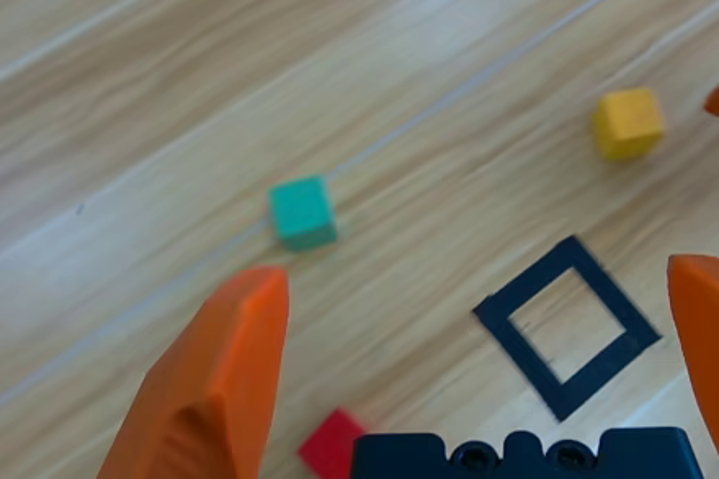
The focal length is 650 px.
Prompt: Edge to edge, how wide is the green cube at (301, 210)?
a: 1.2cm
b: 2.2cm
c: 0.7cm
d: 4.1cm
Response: d

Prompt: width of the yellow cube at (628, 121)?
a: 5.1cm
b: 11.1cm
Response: a

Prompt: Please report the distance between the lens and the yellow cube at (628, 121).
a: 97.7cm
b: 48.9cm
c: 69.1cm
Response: b

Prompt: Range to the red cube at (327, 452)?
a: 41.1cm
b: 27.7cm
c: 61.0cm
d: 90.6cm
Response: a

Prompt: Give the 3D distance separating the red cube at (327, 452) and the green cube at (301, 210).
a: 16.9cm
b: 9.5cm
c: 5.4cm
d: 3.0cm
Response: a

